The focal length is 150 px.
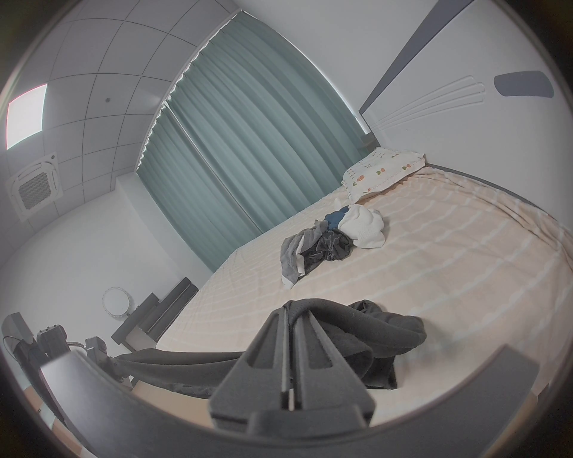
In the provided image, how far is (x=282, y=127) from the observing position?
147.2cm

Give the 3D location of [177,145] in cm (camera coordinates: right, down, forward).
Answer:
(-161.6, -123.3, 183.2)

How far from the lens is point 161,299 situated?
2.150 meters

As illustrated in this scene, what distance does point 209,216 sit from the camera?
90.03 inches

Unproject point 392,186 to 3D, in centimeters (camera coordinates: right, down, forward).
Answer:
(52.1, -20.7, 65.4)

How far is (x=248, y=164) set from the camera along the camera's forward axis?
1750 millimetres

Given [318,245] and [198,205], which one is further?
[198,205]

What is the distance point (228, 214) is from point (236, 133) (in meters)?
1.116

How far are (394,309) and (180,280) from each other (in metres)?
3.331

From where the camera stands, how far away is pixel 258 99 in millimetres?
1367

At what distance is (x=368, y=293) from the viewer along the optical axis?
1.066ft

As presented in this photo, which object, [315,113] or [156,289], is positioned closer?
[315,113]

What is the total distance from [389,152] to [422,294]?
0.912 metres

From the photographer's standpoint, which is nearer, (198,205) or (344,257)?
(344,257)

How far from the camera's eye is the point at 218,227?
233.7cm

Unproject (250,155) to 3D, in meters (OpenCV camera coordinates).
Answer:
(-0.417, -0.858, 1.698)

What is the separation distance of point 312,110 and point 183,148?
1834 mm

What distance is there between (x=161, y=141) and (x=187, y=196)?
1.040 meters

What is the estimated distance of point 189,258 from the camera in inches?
106.22

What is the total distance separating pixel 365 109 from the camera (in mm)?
819

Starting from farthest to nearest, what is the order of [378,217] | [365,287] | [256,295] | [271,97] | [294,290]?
[271,97] → [256,295] → [294,290] → [378,217] → [365,287]

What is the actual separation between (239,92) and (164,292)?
3303 millimetres

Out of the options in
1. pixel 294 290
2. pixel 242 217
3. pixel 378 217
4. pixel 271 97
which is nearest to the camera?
pixel 378 217
